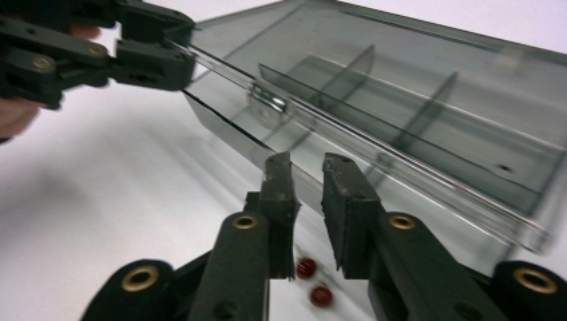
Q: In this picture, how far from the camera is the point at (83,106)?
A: About 27.8 cm.
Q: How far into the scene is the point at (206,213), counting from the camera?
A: About 17.9 cm.
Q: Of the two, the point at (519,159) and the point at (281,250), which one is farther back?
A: The point at (519,159).
